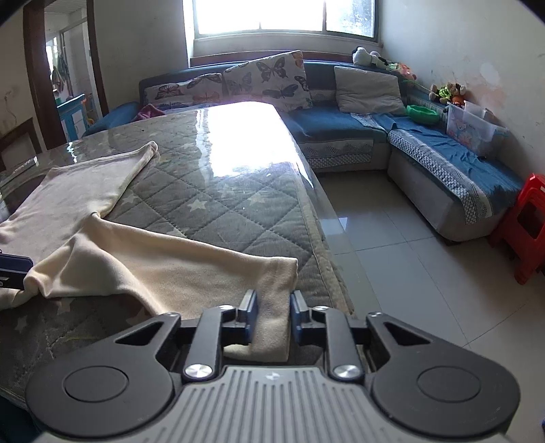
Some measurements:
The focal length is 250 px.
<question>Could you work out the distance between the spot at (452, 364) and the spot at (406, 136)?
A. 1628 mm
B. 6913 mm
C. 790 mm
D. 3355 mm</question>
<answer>A</answer>
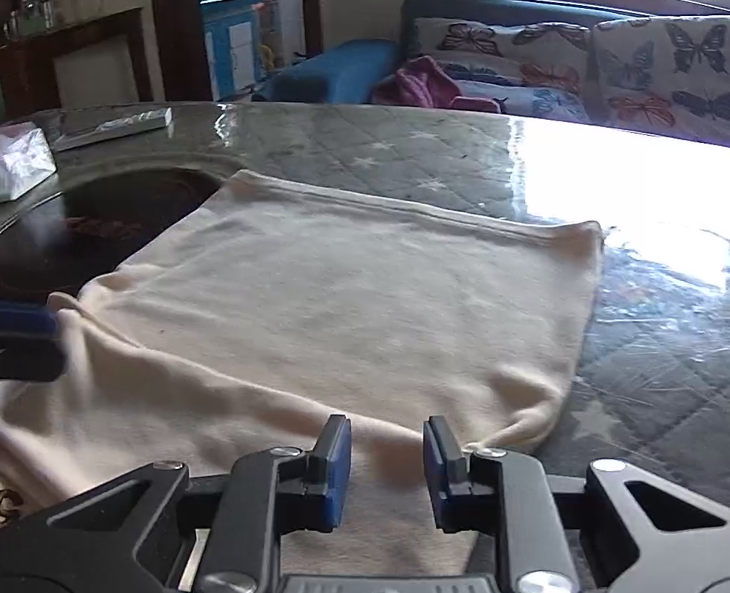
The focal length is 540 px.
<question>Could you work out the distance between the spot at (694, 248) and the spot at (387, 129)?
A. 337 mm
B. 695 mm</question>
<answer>A</answer>
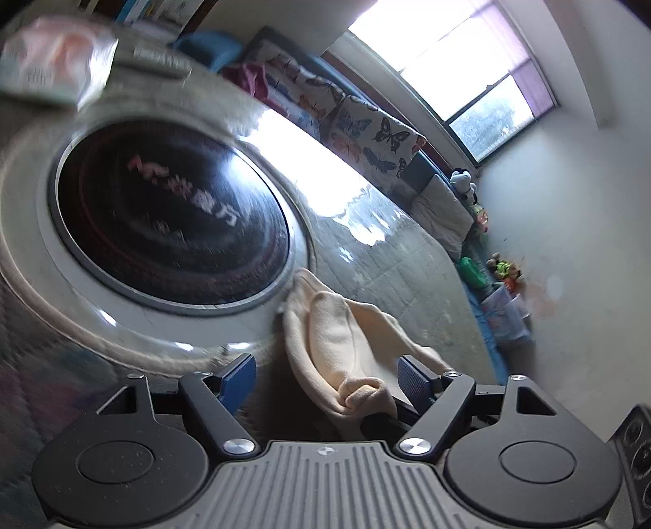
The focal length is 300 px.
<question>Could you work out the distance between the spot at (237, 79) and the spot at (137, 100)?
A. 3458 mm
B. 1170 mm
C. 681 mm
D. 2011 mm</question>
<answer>B</answer>
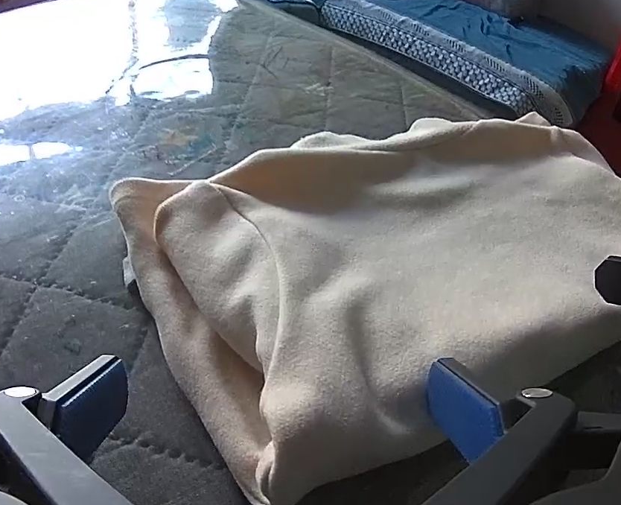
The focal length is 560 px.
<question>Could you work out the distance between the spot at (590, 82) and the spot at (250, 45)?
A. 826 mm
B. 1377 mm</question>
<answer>B</answer>
